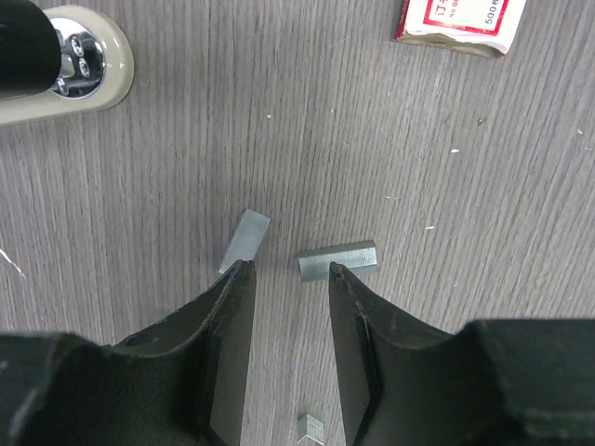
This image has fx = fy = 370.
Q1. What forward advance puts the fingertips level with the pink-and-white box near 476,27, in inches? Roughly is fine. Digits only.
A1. 2

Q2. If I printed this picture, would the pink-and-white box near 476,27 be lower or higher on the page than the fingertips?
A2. higher

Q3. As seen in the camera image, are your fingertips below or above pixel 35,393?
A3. above

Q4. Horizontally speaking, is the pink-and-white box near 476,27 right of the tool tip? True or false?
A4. true

